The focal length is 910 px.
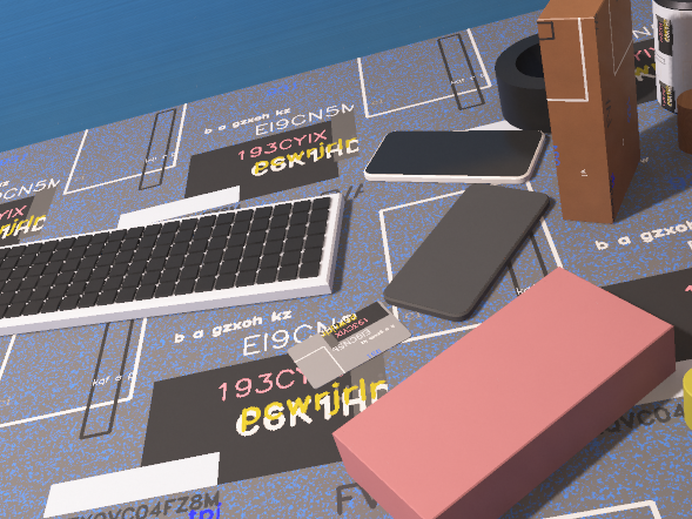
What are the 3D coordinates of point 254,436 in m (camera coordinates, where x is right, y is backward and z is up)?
(-0.066, -0.655, -0.128)

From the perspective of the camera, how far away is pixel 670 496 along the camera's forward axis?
0.542m

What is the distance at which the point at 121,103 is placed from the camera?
120.3 cm

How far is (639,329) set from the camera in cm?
58.9

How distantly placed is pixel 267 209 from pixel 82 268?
18.5cm

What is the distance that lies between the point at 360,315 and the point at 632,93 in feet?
0.932

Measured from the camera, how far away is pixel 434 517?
0.517 m

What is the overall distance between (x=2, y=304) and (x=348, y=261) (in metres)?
0.332

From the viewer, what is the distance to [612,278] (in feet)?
2.272

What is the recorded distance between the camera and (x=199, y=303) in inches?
30.58

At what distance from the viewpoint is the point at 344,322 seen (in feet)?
2.382

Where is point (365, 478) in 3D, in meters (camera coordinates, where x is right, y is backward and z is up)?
(0.012, -0.575, -0.138)

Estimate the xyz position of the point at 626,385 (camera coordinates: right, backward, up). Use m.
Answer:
(0.176, -0.581, -0.079)

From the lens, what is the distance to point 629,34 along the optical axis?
0.716m

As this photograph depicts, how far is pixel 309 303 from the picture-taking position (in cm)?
75.6
